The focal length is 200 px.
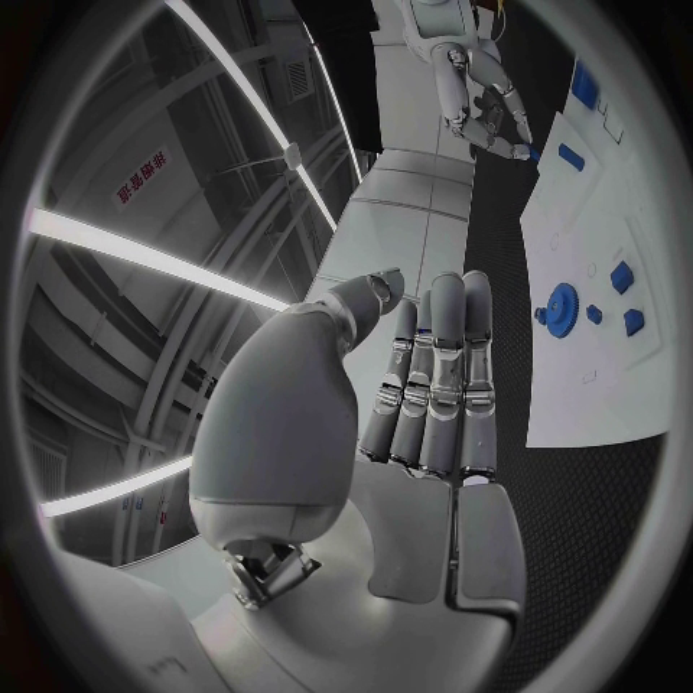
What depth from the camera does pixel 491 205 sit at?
1.666 feet

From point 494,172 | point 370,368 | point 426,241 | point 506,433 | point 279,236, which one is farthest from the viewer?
point 279,236

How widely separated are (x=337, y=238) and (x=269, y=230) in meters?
1.22

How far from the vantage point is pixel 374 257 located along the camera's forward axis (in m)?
1.62

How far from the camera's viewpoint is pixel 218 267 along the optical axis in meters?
1.71

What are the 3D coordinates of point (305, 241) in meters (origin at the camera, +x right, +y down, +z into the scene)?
(-0.752, -1.404, 3.022)

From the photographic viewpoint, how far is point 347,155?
3.42 m

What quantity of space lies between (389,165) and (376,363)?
2.25m

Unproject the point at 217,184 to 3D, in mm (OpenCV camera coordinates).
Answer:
(-1728, -1698, 1857)

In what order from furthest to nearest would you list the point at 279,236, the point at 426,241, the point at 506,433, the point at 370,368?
the point at 279,236 > the point at 426,241 > the point at 370,368 > the point at 506,433

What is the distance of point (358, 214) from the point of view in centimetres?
184.1

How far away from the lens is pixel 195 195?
56.63 inches

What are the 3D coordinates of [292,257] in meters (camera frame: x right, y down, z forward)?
(-0.936, -1.157, 2.943)

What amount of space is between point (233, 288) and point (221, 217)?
50.25 inches

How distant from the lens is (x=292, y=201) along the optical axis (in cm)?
228.4

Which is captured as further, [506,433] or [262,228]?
[262,228]

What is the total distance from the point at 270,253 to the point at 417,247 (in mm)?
1669

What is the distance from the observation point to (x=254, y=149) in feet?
6.79

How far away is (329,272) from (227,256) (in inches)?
46.79

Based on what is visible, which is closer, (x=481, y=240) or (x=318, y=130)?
(x=481, y=240)

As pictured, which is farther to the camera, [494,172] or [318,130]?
[318,130]

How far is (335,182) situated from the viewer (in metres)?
3.50

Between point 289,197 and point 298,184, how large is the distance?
23.5 centimetres
